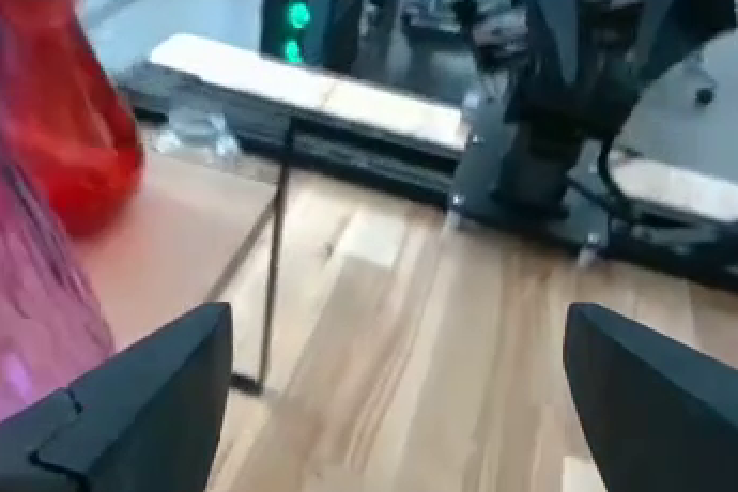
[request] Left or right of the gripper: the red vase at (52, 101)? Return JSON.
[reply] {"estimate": "left"}
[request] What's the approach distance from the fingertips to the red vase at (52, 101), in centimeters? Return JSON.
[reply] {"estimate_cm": 15}
